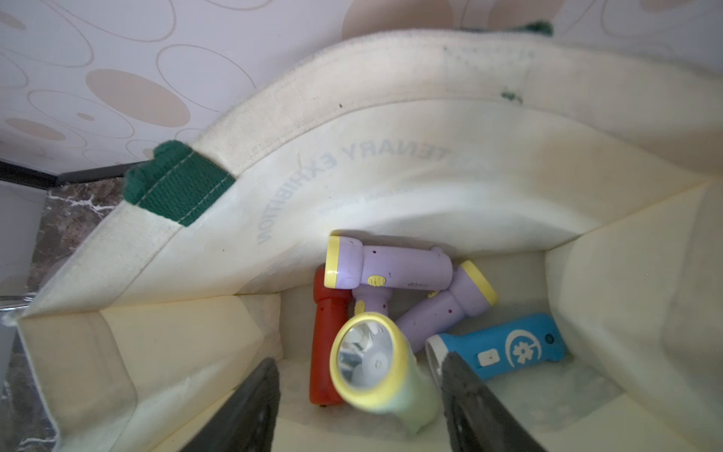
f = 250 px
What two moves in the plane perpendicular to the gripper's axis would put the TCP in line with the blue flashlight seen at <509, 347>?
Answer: 12.9 cm right, 10.1 cm down
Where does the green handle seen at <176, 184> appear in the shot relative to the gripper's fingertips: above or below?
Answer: above
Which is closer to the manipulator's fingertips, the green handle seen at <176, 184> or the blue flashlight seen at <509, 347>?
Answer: the green handle
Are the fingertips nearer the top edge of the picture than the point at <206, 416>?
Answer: yes
